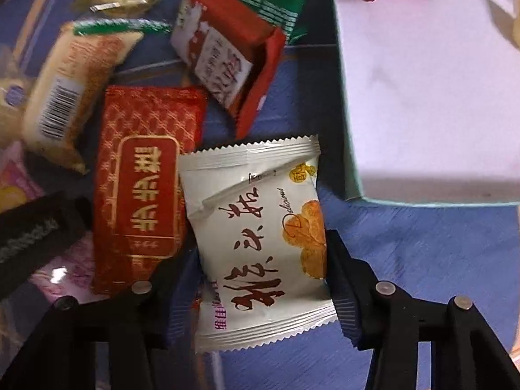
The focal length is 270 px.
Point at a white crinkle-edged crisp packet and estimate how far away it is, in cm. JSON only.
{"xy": [259, 231], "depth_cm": 10.1}
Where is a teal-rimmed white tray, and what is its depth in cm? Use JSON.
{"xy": [456, 98], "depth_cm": 12.9}
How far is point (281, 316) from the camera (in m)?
0.09
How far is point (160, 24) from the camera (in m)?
0.16
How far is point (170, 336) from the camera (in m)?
0.06
